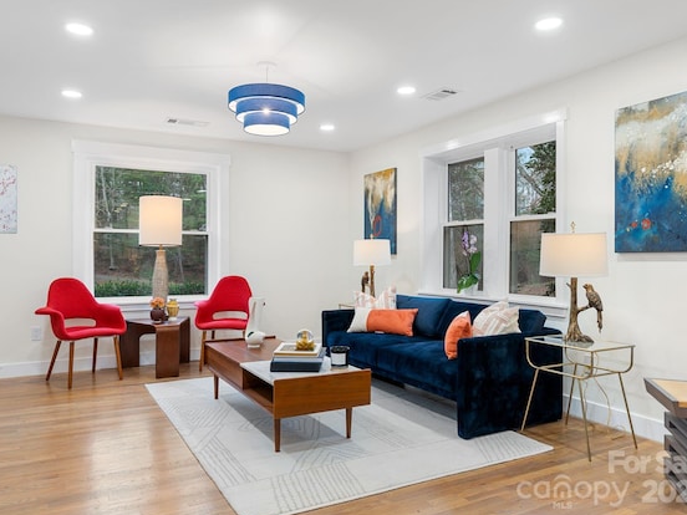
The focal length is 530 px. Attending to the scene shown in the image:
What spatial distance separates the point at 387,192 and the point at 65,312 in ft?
11.5

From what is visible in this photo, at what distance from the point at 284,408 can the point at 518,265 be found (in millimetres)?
2526

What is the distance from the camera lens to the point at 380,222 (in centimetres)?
600

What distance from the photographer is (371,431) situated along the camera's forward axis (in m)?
3.41

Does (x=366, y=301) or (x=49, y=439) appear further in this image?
(x=366, y=301)

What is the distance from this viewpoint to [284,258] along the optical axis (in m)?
6.34

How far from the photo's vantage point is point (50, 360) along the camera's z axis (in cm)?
513

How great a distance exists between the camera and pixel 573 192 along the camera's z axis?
384 cm

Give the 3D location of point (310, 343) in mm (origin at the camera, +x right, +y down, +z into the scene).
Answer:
(-211, 554, 3359)

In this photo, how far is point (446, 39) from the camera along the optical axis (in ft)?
10.7

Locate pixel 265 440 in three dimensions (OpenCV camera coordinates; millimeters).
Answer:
(-476, 1122, 3203)

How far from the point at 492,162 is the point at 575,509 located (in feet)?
9.88

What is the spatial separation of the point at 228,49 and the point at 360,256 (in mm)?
2533

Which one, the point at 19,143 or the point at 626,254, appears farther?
the point at 19,143

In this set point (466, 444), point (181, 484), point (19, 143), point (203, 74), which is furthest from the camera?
point (19, 143)

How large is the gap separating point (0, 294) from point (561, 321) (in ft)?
16.3

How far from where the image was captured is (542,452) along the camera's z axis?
3.07 meters

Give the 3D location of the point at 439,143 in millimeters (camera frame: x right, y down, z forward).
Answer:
(936, -1106, 5108)

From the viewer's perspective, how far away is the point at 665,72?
327 centimetres

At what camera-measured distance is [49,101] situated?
4.50 m

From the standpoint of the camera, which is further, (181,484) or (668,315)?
(668,315)

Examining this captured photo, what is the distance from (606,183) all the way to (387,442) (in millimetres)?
2267

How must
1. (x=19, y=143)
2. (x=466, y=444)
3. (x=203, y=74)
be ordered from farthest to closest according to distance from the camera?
1. (x=19, y=143)
2. (x=203, y=74)
3. (x=466, y=444)
